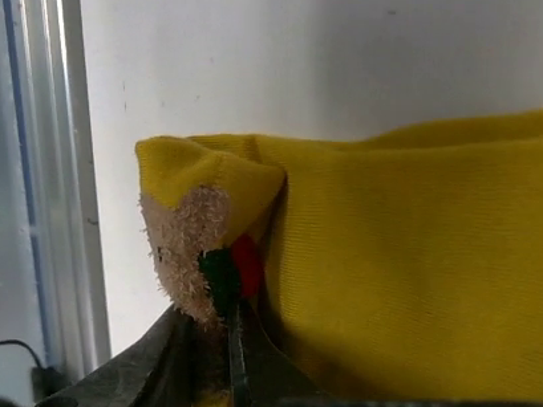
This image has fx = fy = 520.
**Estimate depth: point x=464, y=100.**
Relative to the camera, point x=464, y=100 sits at a depth of 10.7 centimetres.

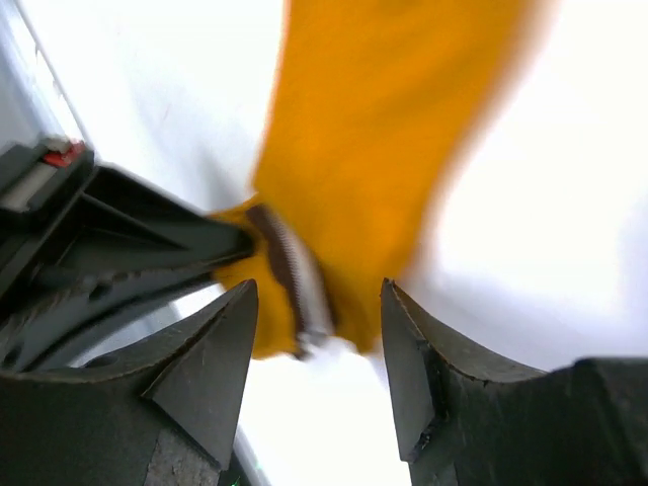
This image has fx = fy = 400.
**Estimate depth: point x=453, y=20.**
Relative to the camera, point x=453, y=20 sits at a depth of 10.9 centimetres.

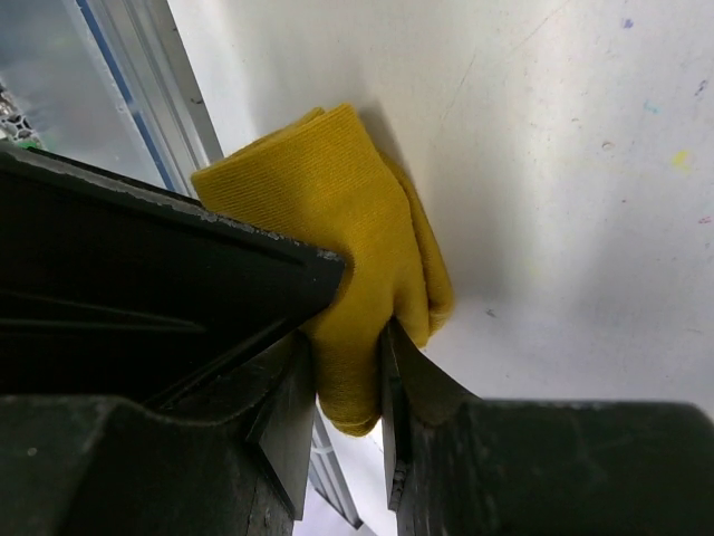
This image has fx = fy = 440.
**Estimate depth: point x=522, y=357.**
Relative to the camera, point x=522, y=357 sits at a depth of 12.7 centimetres.

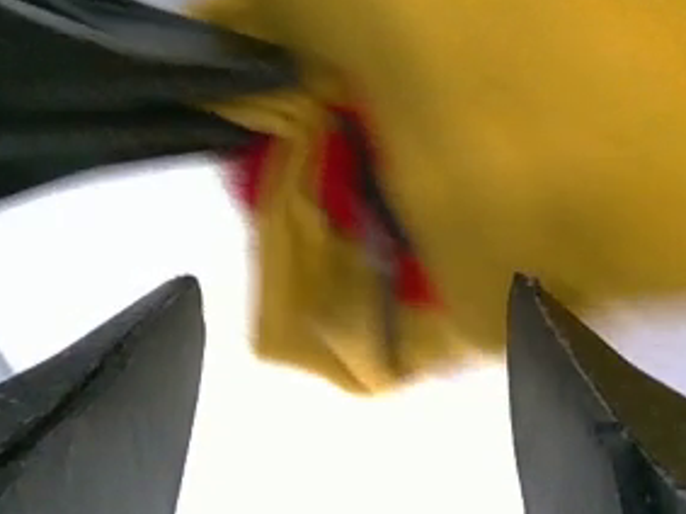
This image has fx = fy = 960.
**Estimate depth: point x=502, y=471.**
Relative to the camera, point x=502, y=471 sits at a depth of 20.2 centimetres.

